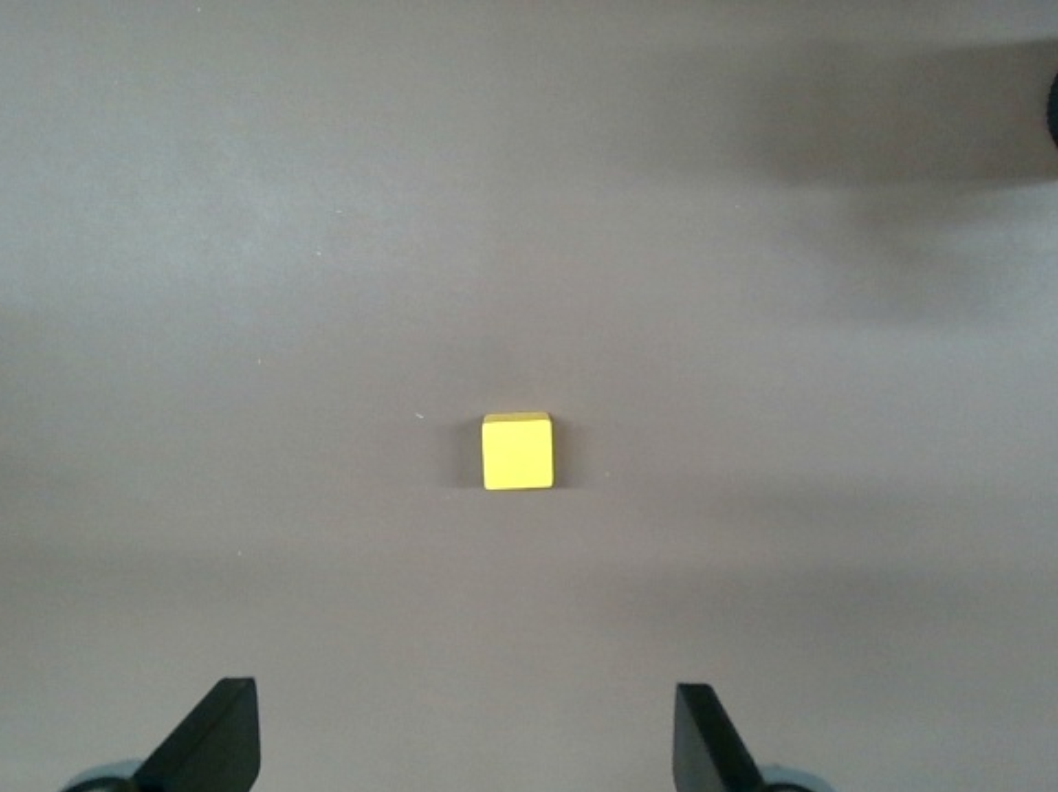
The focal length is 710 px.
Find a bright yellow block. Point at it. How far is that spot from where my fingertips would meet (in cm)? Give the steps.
Where the fingertips would meet: at (473, 701), depth ≈ 16.4 cm
Bright yellow block: at (517, 439), depth ≈ 51.0 cm
Forward = object depth - fingertip depth = 51.0 - 16.4 = 34.6 cm
Right of the fingertips ≈ 0.9 cm
Down from the fingertips ≈ -6.2 cm
Straight-line distance = sqrt(forward^2 + right^2 + down^2) = sqrt(34.6^2 + 0.9^2 + (-6.2)^2) = 35.2 cm
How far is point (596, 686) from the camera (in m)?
0.593
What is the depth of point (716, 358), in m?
0.544
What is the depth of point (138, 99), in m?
0.519
